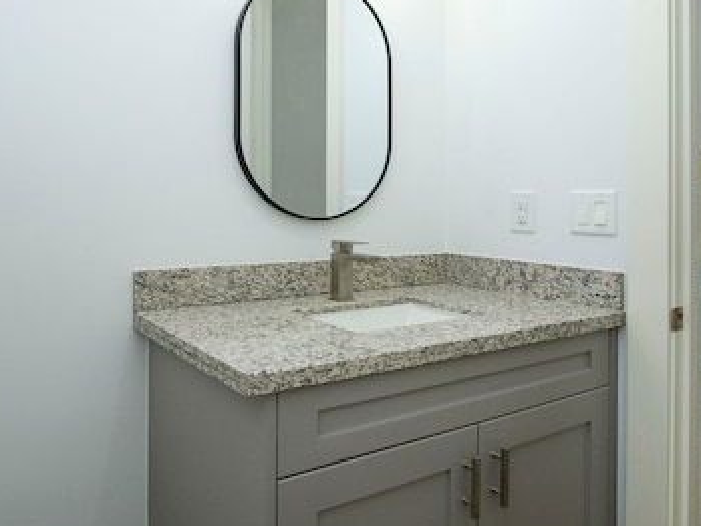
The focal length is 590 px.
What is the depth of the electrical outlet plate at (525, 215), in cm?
171.8
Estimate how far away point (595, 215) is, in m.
1.522
